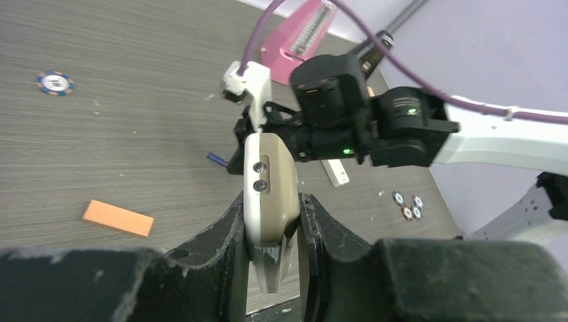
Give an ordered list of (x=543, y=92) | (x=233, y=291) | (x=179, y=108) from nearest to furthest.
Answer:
(x=233, y=291) → (x=179, y=108) → (x=543, y=92)

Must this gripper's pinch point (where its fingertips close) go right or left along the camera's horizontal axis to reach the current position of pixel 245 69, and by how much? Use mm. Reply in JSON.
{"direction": "left", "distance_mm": 37}

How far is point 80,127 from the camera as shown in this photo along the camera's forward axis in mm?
393

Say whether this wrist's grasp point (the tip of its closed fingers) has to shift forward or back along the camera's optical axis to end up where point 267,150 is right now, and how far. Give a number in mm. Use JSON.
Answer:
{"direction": "back", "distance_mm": 36}

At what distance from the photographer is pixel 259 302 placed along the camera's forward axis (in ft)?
1.364

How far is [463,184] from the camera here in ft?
2.741

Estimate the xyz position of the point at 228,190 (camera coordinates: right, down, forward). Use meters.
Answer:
(-0.092, 0.046, 0.473)

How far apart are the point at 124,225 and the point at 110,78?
0.242m

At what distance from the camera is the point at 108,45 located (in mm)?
475

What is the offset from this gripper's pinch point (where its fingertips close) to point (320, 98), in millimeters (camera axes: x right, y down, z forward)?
(38, -79, 128)

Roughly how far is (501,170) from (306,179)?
564mm

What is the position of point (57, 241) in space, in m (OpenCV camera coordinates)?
(-0.256, 0.090, 0.323)

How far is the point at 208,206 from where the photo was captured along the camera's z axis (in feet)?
1.446

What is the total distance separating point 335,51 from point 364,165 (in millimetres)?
411

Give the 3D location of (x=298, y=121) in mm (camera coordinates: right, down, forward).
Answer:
(17, -49, 347)

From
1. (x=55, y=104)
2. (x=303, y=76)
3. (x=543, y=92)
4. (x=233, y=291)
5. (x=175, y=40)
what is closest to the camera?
(x=233, y=291)

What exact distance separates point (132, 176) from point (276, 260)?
1.156ft

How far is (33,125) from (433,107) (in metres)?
0.477

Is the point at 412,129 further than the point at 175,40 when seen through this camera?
No

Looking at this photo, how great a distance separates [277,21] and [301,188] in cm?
50.3

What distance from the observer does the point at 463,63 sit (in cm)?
84.0

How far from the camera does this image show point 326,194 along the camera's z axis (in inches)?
23.33

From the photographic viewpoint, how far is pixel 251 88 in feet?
1.035

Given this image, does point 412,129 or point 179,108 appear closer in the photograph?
point 412,129

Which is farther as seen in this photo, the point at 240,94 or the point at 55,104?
the point at 55,104

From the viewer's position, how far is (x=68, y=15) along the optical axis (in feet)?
1.513

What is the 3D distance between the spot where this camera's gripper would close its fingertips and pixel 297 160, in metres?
0.208
